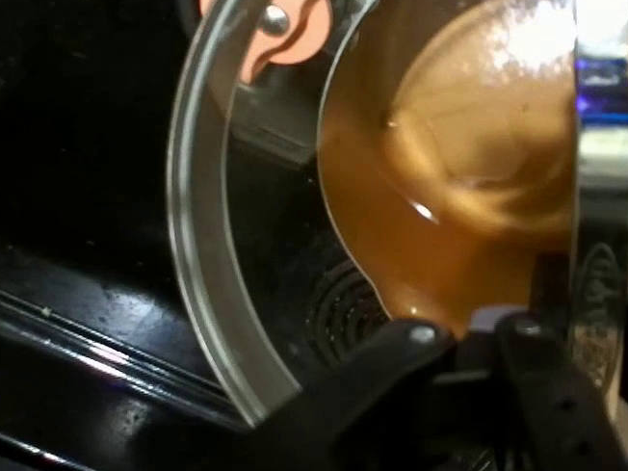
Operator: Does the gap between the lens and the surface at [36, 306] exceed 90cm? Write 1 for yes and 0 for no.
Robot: 0
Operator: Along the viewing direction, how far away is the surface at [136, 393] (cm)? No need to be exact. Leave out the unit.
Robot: 62
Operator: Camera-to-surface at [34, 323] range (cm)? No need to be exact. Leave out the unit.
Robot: 62
